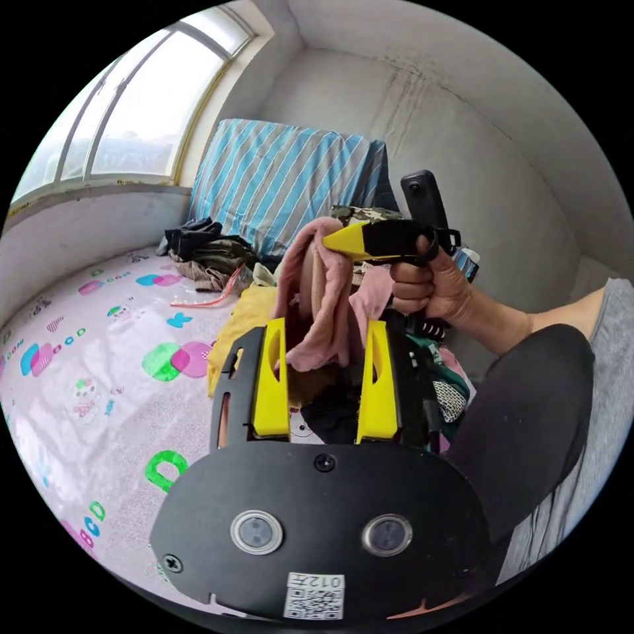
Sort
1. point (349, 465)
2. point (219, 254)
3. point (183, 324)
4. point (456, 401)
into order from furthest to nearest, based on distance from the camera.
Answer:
point (219, 254), point (183, 324), point (456, 401), point (349, 465)

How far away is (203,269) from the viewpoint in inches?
32.67

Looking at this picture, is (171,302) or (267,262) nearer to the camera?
(171,302)

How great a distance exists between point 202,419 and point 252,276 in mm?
774

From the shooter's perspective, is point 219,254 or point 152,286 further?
point 219,254

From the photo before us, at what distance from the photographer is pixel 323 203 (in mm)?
1001

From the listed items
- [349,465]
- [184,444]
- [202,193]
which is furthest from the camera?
[202,193]

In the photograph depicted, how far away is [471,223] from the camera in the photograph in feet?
4.137

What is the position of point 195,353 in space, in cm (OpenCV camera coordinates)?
(-38.2, 9.9, 50.0)

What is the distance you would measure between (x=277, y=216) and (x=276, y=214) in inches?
0.64

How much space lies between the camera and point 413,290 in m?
0.179

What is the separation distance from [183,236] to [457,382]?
1.379 metres

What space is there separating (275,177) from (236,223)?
1.366 feet

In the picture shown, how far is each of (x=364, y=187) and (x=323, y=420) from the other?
50.44 inches

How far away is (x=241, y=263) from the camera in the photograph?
92.6cm

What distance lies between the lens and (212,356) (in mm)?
457

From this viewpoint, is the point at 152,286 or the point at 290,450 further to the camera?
the point at 152,286

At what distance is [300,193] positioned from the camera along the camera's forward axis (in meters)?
0.987

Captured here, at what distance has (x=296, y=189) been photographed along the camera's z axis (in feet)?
3.209

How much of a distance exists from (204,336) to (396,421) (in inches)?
26.13

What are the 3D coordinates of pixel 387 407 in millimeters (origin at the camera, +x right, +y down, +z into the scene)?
(29, 35, 69)

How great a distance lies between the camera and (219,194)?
1.046 m

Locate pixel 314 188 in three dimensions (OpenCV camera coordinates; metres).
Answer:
(-0.022, -0.820, 0.969)
